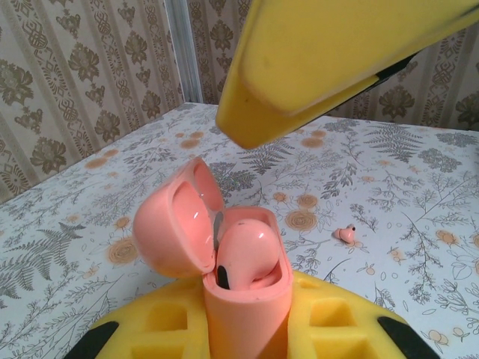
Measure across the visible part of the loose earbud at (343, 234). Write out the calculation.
Real size ~ 2.7 cm
Opposite edges: (332, 234), (355, 234)
Size in the image = 355 - 332 = 23 px
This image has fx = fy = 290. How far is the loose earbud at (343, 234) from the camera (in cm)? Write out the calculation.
Distance = focal length * real size / size in the image = 290 * 2.7 / 23 = 34.0 cm
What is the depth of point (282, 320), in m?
0.06
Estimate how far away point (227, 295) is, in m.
0.06
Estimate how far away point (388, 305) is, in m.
0.27
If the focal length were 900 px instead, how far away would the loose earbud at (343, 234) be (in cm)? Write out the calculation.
Distance = focal length * real size / size in the image = 900 * 2.7 / 23 = 105.7 cm
